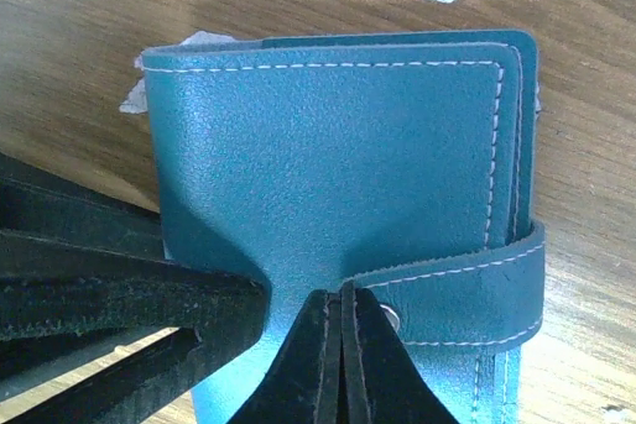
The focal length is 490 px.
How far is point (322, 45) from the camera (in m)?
0.098
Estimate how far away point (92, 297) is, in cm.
7.8
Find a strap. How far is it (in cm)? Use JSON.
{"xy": [477, 301], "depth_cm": 9.3}
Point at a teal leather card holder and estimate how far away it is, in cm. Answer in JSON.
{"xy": [326, 161], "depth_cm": 9.3}
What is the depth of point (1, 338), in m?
0.069
